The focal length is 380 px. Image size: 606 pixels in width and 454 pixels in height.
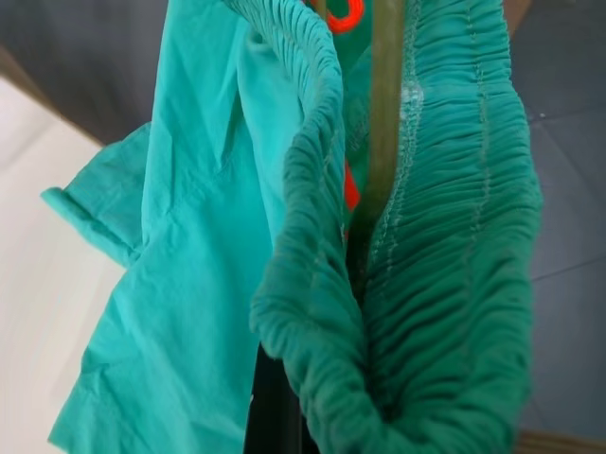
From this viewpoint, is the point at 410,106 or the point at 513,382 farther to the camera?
the point at 410,106

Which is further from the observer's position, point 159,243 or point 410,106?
point 159,243

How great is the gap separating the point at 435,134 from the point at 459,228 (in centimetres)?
2.7

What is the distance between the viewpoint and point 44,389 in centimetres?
23.9

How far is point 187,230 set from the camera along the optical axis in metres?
0.178

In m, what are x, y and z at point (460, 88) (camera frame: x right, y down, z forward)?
(0.044, -0.038, 0.102)

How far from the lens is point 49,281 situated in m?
0.271

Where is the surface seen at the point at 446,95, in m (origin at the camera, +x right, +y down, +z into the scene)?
(0.040, -0.036, 0.101)

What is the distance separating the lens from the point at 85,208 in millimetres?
206

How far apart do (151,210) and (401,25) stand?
0.455 feet

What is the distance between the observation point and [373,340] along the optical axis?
82mm

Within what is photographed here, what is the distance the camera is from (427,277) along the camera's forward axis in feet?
0.279

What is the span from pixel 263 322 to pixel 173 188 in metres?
0.134

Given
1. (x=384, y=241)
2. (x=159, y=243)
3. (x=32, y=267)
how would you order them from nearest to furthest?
(x=384, y=241) < (x=159, y=243) < (x=32, y=267)

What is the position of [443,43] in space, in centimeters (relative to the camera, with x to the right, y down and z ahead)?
(4.0, -5.2, 10.4)

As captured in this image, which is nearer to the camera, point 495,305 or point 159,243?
point 495,305

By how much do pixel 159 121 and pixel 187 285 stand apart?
7.8 centimetres

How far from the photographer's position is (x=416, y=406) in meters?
0.070

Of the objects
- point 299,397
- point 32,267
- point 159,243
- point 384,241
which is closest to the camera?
point 299,397

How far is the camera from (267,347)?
0.063m

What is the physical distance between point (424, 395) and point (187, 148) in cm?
15.0

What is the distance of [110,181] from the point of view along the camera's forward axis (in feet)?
0.698

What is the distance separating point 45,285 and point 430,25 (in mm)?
294
